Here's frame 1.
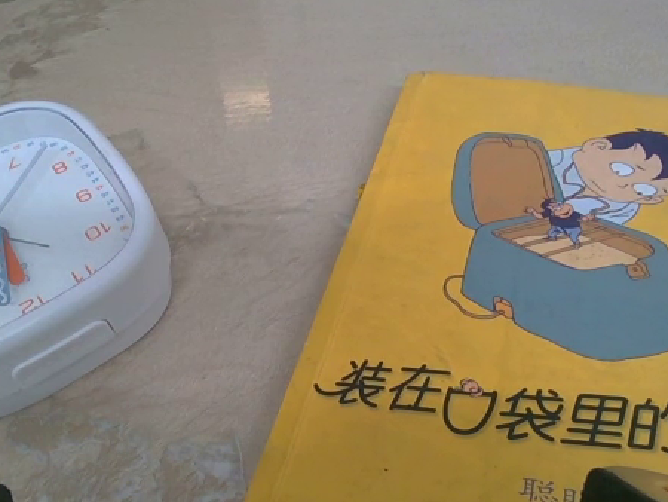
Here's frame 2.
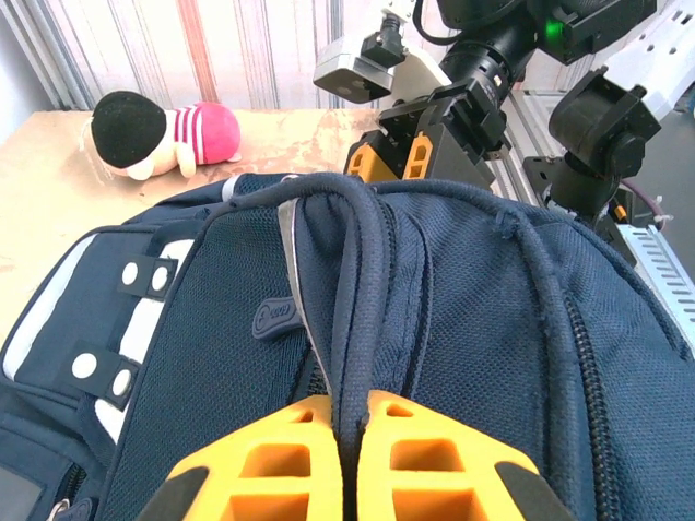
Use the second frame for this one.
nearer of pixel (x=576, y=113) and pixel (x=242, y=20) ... Pixel (x=576, y=113)
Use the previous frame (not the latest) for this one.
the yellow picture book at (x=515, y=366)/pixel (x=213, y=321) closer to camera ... The yellow picture book at (x=515, y=366)
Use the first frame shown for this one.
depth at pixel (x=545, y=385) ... 156 mm
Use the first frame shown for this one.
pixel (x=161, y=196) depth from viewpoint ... 234 mm
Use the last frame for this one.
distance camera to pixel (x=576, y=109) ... 420 mm
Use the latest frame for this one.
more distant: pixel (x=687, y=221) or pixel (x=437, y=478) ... Pixel (x=687, y=221)
